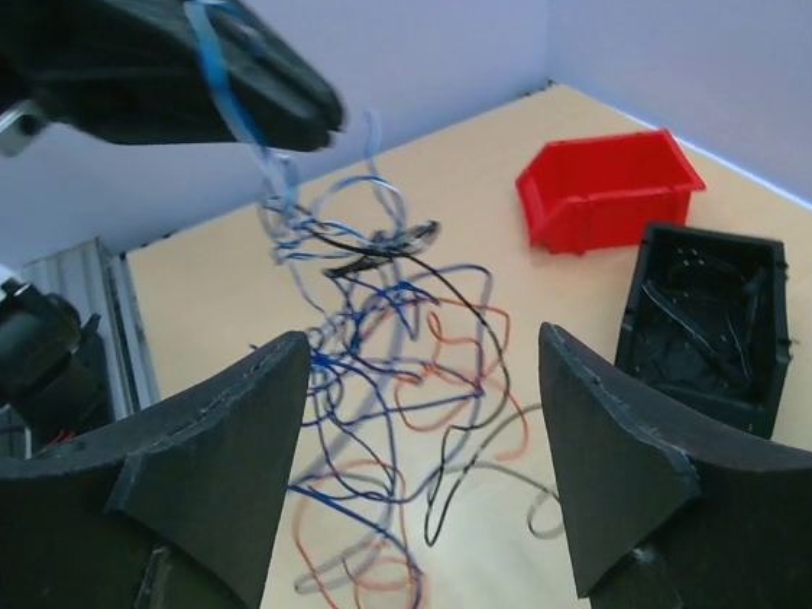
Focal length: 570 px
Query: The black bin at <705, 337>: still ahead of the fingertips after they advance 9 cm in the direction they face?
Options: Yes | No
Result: Yes
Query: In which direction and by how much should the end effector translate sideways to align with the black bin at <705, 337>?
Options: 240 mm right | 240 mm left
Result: 240 mm right
